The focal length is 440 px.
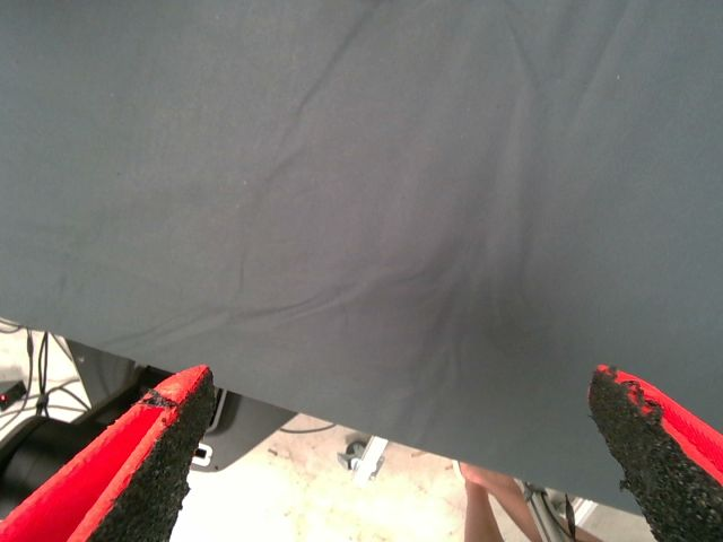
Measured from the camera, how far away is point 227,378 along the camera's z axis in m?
0.321

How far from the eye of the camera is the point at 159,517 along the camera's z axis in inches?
2.93

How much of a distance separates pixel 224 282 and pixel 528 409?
0.244 m

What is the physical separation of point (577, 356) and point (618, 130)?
6.26 inches

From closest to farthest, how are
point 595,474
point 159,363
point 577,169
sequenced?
point 577,169 < point 159,363 < point 595,474

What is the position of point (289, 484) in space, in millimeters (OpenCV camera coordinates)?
(-269, 754, 1476)

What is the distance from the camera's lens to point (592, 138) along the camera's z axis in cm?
27.1

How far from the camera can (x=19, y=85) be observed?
0.261 m

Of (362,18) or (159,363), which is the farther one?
(159,363)

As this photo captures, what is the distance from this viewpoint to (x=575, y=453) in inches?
13.44

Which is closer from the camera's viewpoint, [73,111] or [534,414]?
[73,111]

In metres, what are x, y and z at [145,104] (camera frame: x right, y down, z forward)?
(-0.137, -0.099, 0.264)

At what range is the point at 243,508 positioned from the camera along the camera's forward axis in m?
1.496

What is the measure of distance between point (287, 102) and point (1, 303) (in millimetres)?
246

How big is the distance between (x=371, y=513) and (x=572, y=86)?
1601 mm

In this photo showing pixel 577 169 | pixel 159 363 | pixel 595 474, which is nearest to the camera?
pixel 577 169

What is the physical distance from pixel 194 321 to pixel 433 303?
0.554 feet

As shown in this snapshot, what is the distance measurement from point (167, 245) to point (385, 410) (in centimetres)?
19.7

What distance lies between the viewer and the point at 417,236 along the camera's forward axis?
0.289m

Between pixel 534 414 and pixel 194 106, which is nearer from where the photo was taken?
pixel 194 106

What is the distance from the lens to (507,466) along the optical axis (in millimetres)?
347

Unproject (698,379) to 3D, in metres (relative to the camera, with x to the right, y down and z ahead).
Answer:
(0.250, 0.087, 0.324)

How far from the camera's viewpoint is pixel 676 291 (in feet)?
0.993
